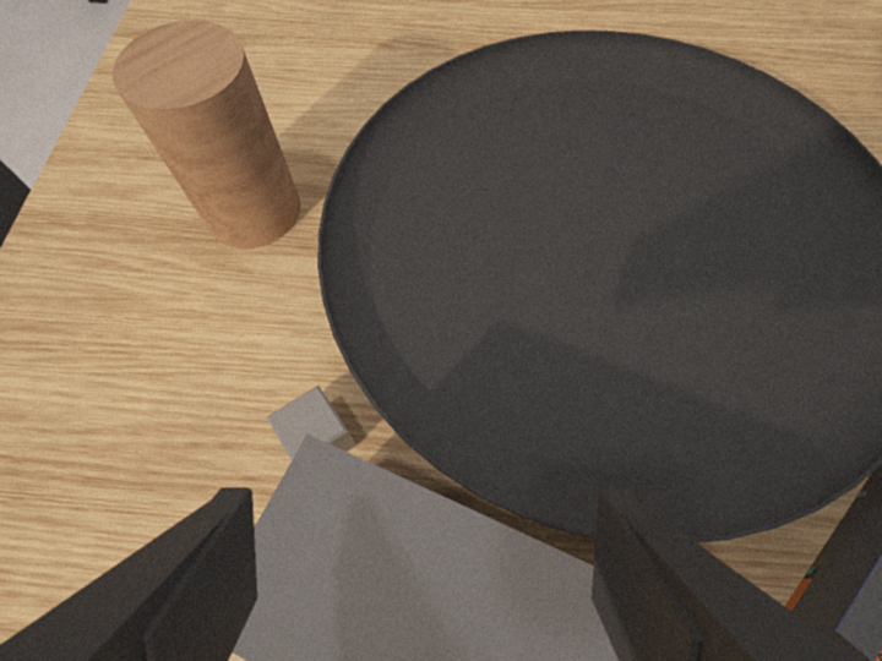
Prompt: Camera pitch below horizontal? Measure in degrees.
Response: 64

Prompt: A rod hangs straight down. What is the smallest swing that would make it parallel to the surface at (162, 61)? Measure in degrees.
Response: 90

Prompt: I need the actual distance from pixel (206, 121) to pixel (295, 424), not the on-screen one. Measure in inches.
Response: 4.2

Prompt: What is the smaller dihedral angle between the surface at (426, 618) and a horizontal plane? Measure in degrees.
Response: 0

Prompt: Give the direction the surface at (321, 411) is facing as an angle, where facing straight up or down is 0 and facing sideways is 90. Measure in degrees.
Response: 0

